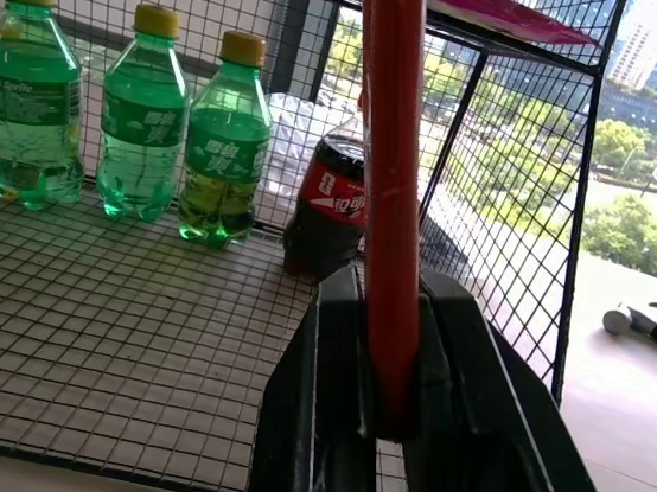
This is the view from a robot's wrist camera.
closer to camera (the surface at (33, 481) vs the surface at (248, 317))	the surface at (33, 481)
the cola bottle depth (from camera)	31.9 cm
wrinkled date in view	no
